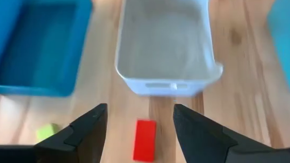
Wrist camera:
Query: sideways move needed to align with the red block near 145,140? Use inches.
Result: 0.6 inches to the right
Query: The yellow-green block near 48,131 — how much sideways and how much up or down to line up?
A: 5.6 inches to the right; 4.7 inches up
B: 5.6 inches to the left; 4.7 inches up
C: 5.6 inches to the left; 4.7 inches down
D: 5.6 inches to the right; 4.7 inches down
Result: C
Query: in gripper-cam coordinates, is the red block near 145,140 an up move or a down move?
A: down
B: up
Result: A
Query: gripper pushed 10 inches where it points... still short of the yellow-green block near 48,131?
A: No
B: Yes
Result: A
